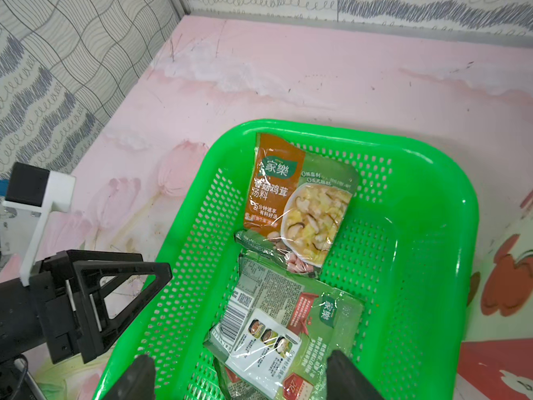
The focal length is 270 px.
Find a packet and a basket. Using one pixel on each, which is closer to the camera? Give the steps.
Packet: pixel (302, 189), depth ≈ 33.4 cm
Basket: pixel (398, 260), depth ≈ 29.9 cm
Comparison: 29.9 < 33.4
Answer: basket
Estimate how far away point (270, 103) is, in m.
0.455
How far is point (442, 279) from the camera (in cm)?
20.7
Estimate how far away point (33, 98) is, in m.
0.498
